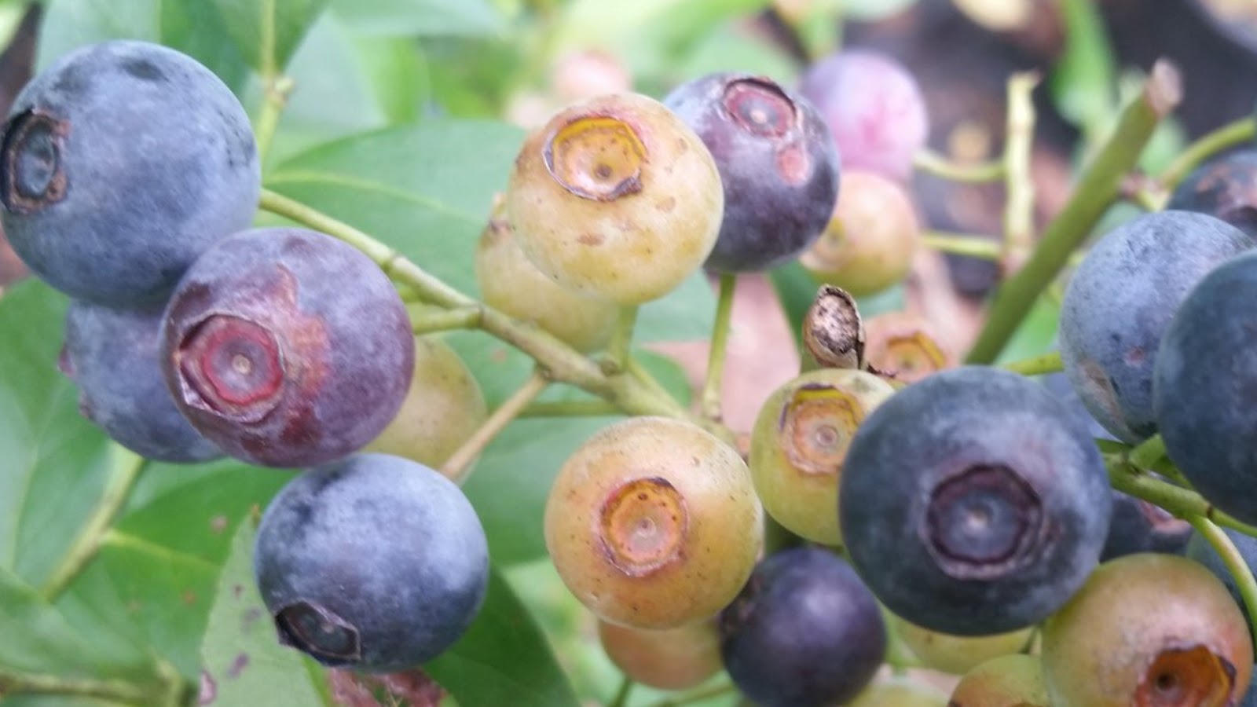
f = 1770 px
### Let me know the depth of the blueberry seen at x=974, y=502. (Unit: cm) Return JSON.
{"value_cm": 8.7}

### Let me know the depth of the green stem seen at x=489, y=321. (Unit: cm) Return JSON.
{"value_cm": 11.2}

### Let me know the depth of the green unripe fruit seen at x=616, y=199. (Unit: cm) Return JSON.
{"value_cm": 10.5}

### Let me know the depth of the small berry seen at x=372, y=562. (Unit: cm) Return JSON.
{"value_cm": 10.1}

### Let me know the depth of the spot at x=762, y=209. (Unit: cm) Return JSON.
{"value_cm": 11.5}

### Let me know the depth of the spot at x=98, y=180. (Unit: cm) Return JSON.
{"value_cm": 10.2}

